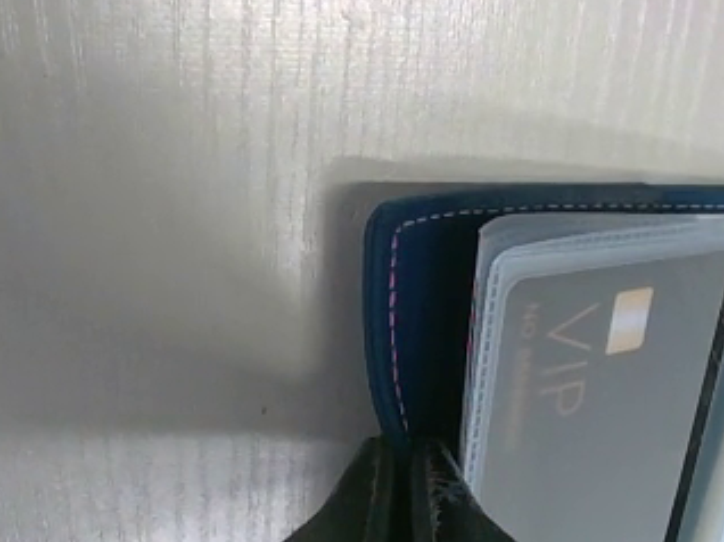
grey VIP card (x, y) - (590,415)
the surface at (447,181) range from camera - 13 centimetres
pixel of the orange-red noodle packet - orange-red noodle packet not found
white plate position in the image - can't see any white plate
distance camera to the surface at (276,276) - 13 centimetres
